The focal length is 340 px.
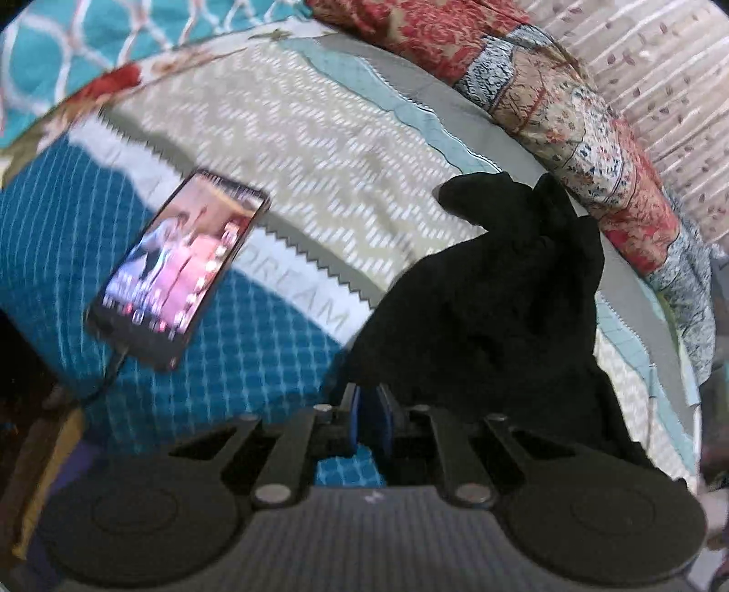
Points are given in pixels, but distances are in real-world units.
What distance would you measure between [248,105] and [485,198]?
10.83 inches

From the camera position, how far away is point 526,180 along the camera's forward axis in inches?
20.32

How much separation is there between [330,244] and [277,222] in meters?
0.05

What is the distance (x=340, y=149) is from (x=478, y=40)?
1.496 ft

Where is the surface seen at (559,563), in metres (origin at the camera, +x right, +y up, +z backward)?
(0.030, -0.040, -0.037)

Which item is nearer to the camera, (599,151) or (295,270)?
(295,270)

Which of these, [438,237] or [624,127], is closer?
[438,237]

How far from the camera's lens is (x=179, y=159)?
0.23 metres

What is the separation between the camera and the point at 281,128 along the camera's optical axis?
29.8 cm

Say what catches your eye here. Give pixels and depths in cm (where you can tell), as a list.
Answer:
- phone (182, 269): 20.1 cm
- black pants (496, 310)
- patterned bedspread (318, 150): 30.4 cm
- rolled patchwork quilt (592, 150): 53.0 cm

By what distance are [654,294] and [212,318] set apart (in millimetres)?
998

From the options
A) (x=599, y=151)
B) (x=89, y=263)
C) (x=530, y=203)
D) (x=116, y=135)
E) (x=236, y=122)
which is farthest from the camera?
(x=599, y=151)

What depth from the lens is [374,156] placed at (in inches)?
12.96

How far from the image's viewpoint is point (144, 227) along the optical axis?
0.648ft

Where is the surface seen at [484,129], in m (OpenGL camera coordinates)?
(0.199, 0.330, -0.523)

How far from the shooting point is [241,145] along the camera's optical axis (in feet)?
0.87

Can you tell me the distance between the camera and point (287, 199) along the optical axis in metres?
0.27

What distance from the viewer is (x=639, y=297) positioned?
626mm
